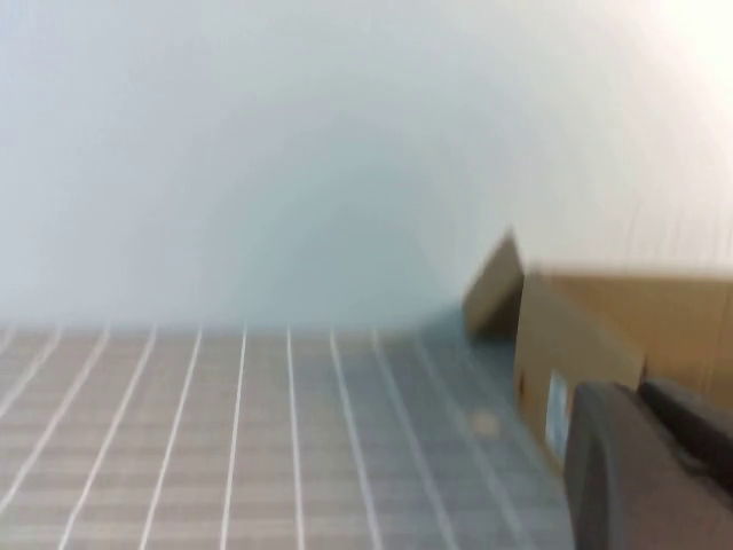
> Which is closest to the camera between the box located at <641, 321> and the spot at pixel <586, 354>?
The spot at pixel <586, 354>.
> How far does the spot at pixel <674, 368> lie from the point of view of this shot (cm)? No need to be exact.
63cm.
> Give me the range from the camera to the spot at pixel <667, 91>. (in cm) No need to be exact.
73cm.
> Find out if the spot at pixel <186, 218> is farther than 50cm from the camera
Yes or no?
Yes.
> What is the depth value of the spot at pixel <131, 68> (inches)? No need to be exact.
25in.
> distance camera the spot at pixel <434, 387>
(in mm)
690mm.
